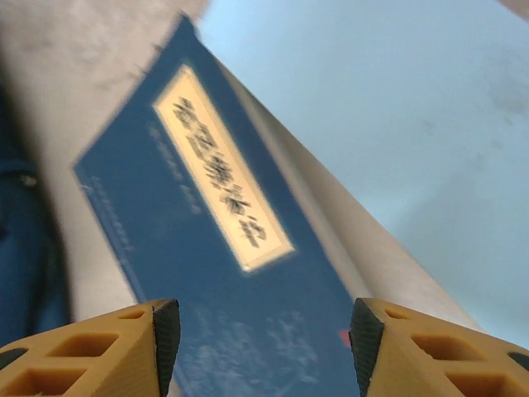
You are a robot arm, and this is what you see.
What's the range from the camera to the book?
About 15.8 cm.
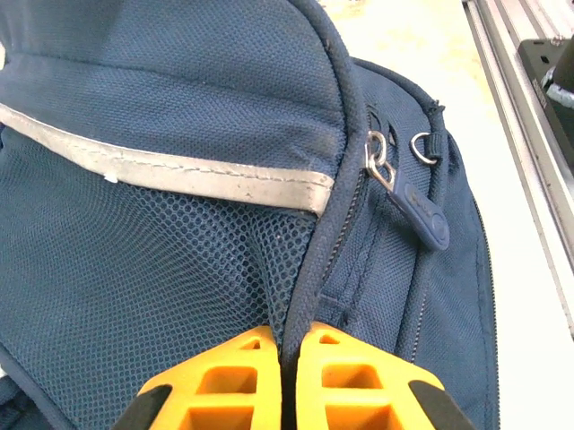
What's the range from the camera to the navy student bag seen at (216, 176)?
About 8.9 cm.
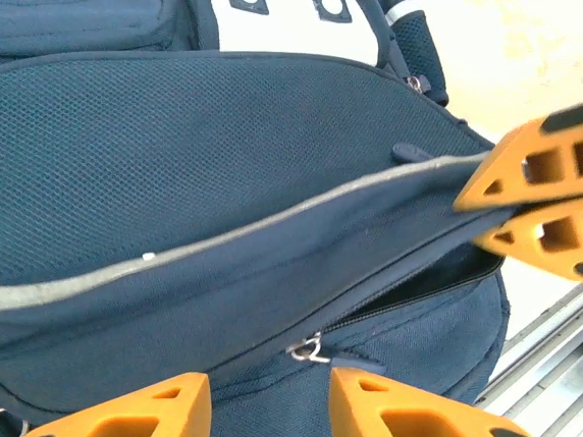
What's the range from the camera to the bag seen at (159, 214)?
About 14.8 cm.
